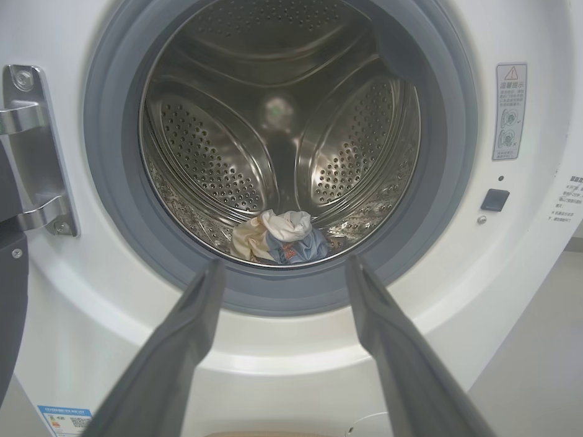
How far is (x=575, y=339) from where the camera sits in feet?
2.584

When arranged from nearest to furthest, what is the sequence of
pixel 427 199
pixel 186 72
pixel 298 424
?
pixel 427 199 → pixel 298 424 → pixel 186 72

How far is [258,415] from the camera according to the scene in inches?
15.74

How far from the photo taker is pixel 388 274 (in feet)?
1.064

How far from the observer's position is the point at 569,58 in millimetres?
220

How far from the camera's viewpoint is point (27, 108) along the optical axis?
0.709ft

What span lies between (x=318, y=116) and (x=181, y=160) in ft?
0.931

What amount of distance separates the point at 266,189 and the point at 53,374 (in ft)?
1.462

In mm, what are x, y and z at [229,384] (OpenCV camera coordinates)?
(-76, 205, 361)

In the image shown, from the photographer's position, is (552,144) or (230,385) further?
(230,385)

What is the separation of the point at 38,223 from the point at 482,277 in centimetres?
42.3

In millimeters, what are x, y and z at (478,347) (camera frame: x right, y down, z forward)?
(239, 165, 367)

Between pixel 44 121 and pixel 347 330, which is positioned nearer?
pixel 44 121

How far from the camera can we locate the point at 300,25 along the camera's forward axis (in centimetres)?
49.6

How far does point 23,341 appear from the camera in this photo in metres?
0.310

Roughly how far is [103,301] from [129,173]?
144 millimetres

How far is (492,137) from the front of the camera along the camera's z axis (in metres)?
0.262

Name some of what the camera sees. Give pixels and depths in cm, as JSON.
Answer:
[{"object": "steel drum", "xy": [276, 138], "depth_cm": 59.1}]
